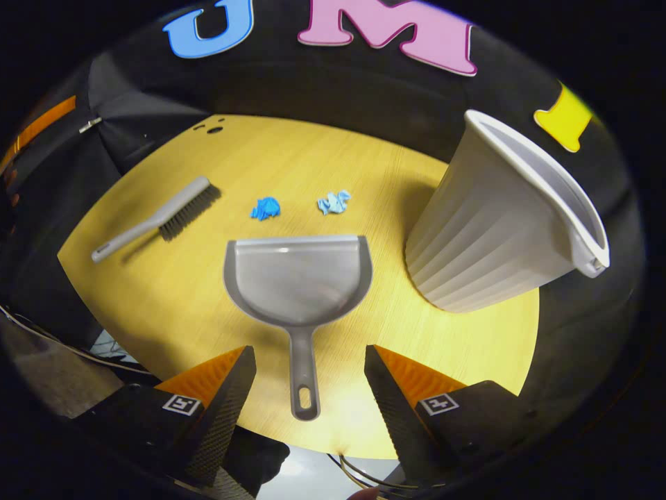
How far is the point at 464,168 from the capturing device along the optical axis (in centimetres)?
16.8

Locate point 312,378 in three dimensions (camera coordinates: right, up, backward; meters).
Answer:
(-0.018, -0.155, -0.198)

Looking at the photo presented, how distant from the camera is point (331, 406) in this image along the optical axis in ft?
0.694

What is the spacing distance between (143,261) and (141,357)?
18.9 cm

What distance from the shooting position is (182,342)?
0.749 feet

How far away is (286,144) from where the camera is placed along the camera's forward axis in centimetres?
48.7

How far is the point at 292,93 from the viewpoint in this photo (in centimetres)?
45.6

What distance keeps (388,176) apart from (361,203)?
12.2cm

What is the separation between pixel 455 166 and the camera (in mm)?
187

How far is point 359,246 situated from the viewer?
0.331 m

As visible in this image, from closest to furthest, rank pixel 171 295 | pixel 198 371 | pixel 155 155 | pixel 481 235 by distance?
pixel 198 371 → pixel 481 235 → pixel 171 295 → pixel 155 155

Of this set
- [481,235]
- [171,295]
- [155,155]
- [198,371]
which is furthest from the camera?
[155,155]

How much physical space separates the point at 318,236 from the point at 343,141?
359mm

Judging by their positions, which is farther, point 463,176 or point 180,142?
point 180,142

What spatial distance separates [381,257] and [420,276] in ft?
0.237

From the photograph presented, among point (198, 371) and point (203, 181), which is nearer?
point (198, 371)

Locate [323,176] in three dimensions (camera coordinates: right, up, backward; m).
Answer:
(-0.016, 0.168, -0.428)

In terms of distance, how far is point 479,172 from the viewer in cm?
14.8

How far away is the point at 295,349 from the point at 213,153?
0.538 meters

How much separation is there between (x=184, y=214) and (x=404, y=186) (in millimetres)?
432

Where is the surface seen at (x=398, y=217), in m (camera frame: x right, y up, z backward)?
(0.120, 0.068, -0.388)

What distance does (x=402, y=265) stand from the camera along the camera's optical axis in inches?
13.15

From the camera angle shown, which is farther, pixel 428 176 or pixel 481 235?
pixel 428 176
